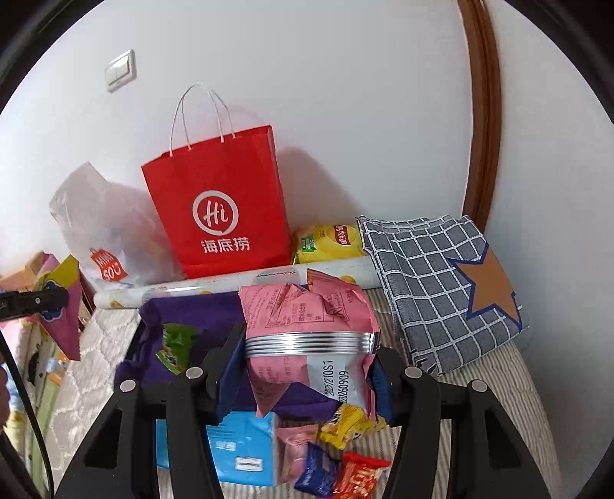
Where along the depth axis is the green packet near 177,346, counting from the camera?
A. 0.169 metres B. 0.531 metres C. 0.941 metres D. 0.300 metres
D.
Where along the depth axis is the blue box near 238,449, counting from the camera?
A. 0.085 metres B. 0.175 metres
B.
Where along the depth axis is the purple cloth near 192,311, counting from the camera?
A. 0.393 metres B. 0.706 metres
A.
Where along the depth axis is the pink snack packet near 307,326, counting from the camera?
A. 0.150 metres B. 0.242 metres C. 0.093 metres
C.
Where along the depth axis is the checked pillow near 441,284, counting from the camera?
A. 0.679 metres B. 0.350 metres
B.
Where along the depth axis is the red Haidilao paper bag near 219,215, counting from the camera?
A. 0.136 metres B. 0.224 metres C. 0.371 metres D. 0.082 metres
C.
